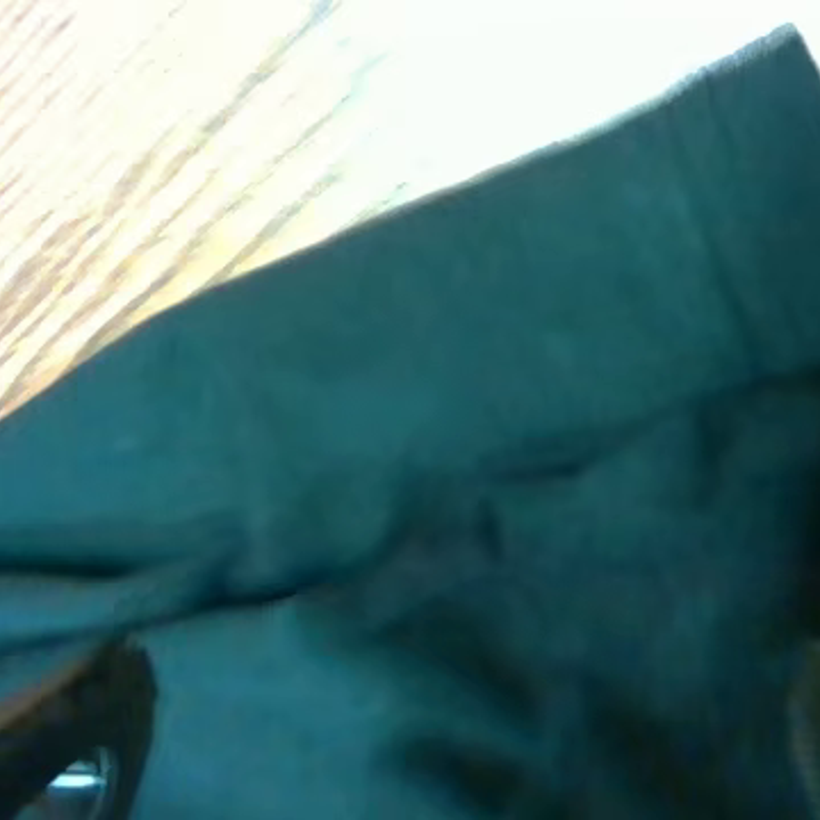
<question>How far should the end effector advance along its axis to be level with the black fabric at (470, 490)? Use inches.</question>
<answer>1.9 in</answer>
